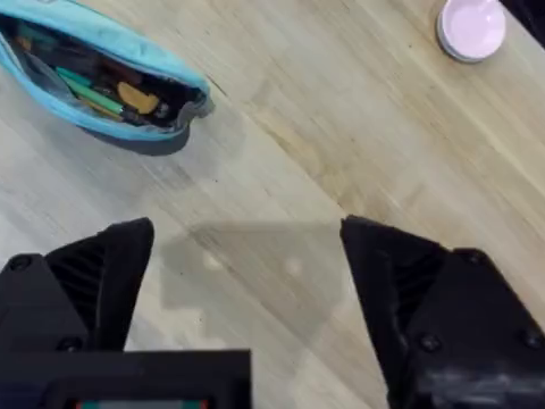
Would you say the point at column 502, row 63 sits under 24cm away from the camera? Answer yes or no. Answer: No
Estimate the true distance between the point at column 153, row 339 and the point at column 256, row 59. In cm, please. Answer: They're about 31.8cm apart.
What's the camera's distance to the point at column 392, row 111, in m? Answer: About 0.480m.
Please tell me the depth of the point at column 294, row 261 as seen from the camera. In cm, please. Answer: Roughly 45.6cm.
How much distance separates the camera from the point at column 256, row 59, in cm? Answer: The camera is 45.2cm from the point at column 256, row 59.
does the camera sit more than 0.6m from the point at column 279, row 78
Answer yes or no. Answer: No
